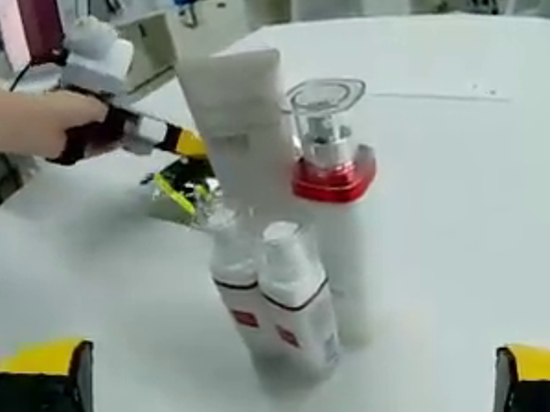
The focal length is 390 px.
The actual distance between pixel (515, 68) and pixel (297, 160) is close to 577 mm.
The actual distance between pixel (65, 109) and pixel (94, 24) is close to 85 mm.
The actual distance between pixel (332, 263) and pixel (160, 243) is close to 232 mm.
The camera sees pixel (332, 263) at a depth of 205 mm.
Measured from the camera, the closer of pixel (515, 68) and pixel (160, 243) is pixel (160, 243).
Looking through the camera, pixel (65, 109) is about 307 mm away.
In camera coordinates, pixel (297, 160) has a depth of 197 mm.
